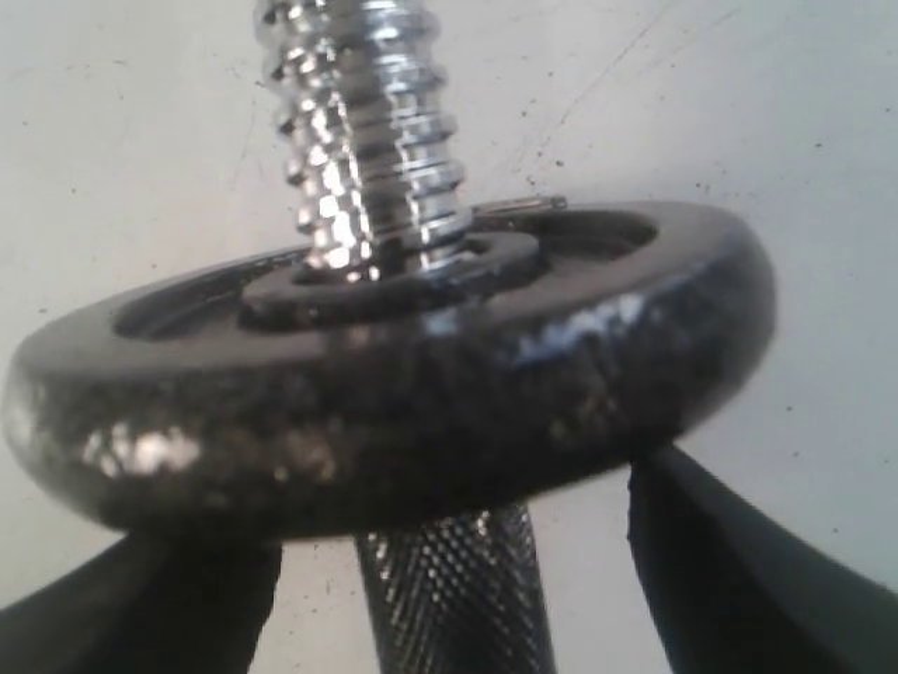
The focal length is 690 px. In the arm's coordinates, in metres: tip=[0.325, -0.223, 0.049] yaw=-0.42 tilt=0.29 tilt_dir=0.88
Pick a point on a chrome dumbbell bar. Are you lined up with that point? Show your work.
Chrome dumbbell bar: pixel (449, 589)
Going straight down, the gripper lands at: (456, 490)
Gap right in the picture ≈ -0.004 m
Gap up in the picture ≈ -0.002 m
Picture right, in the arm's axes = (cos(yaw), sin(yaw)) = (cos(-0.42), sin(-0.42)) = (0.913, -0.408)
Picture up, in the arm's axes = (-sin(yaw), cos(yaw)) = (0.408, 0.913)
Move = gap right * picture right + gap up * picture up = -0.004 * (0.913, -0.408) + (-0.002) * (0.408, 0.913) = (-0.004, 0.000) m
New position = tip + move = (0.325, -0.223) + (-0.004, 0.000) = (0.321, -0.223) m
Length of the move = sqrt((-0.004)^2 + 0.000^2) = 0.004 m
Lined up (within 0.02 m)? 0.004 < 0.02, so yes
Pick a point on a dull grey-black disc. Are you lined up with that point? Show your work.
Dull grey-black disc: pixel (392, 406)
Going straight down, the gripper lands at: (456, 490)
Gap right in the picture ≈ -0.012 m
Gap up in the picture ≈ 0.031 m
Picture right, in the arm's axes = (cos(yaw), sin(yaw)) = (cos(-0.42), sin(-0.42)) = (0.913, -0.408)
Picture up, in the arm's axes = (-sin(yaw), cos(yaw)) = (0.408, 0.913)
Move = gap right * picture right + gap up * picture up = -0.012 * (0.913, -0.408) + 0.031 * (0.408, 0.913) = (0.002, 0.033) m
New position = tip + move = (0.325, -0.223) + (0.002, 0.033) = (0.327, -0.190) m
Length of the move = sqrt(0.002^2 + 0.033^2) = 0.033 m
Lined up (within 0.02 m)? 0.033 >= 0.02, so no
